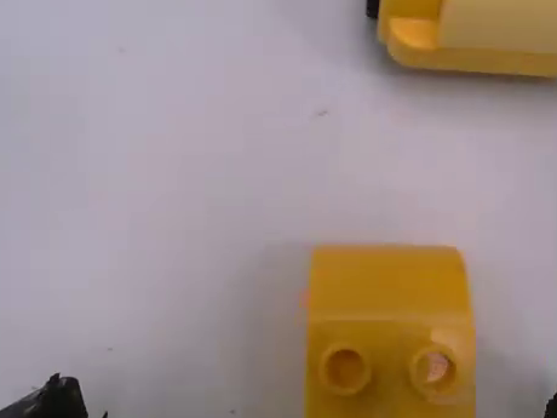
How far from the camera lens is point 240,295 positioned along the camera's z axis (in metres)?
0.11

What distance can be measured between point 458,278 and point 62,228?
0.312 ft

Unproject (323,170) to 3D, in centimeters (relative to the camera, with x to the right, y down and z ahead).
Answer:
(1.1, -0.9, 11.4)

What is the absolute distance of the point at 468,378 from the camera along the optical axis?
8.1 cm

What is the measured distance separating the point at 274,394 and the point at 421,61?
0.266 feet

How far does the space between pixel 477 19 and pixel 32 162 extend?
11.0 cm

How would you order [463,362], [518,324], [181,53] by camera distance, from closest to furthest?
[463,362]
[518,324]
[181,53]

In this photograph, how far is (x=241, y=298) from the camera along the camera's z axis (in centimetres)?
11.2

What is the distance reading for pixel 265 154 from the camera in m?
0.12

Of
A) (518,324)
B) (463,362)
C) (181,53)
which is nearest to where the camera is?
(463,362)

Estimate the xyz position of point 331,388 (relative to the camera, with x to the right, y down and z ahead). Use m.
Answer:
(0.009, 0.032, 0.083)

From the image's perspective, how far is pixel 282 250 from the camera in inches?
4.43

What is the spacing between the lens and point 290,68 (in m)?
0.12

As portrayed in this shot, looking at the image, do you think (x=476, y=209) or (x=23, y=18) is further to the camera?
(x=23, y=18)

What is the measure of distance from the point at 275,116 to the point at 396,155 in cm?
3.1

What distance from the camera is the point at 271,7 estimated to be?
0.12 m

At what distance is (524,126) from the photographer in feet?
0.35

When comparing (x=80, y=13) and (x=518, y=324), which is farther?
(x=80, y=13)

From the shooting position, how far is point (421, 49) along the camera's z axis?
9.5cm

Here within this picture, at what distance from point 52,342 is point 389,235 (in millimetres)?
86

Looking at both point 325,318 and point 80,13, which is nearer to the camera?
point 325,318

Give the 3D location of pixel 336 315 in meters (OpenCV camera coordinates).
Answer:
(0.011, 0.020, 0.087)
